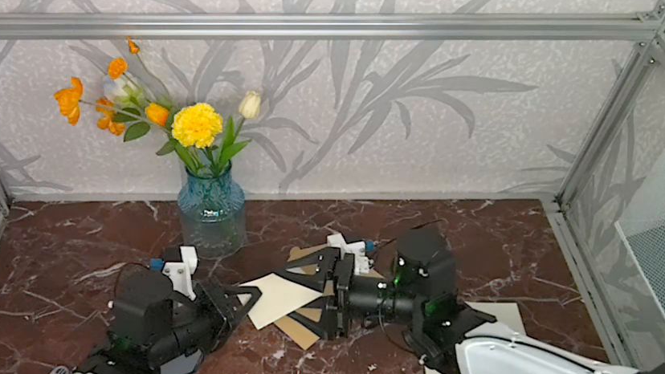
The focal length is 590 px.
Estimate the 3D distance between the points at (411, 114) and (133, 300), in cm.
71.8
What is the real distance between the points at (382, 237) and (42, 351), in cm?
66.6
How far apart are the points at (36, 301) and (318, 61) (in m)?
0.664
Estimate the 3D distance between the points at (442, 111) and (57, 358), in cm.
83.2
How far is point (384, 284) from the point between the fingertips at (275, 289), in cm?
14.4
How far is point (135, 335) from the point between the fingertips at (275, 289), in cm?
21.3
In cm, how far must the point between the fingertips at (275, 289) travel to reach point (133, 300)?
21.5
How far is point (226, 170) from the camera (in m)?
1.018
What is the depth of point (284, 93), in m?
1.091
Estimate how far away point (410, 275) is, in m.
0.683
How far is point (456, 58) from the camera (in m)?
1.039
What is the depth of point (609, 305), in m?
1.121
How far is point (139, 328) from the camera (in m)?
0.649
